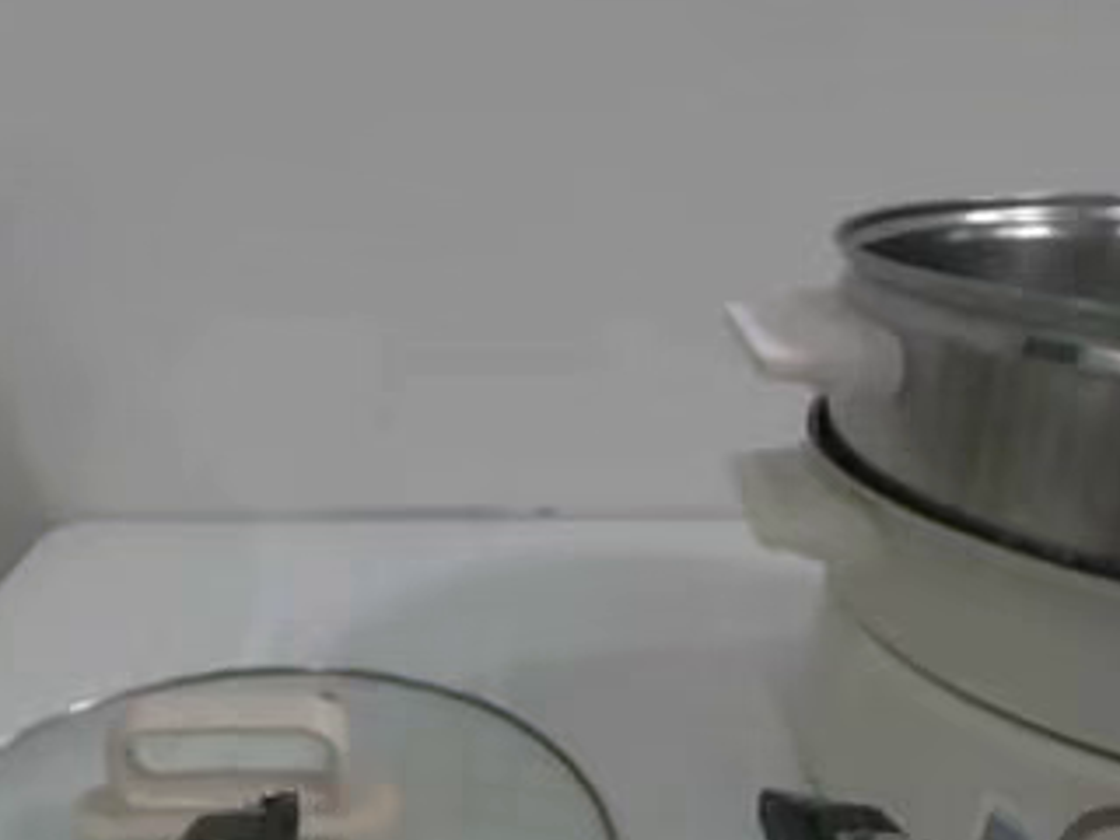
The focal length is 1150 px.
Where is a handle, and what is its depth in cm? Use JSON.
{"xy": [806, 341], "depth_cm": 36.8}
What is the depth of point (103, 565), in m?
0.69
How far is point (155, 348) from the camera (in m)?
0.71
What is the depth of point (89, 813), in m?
0.44
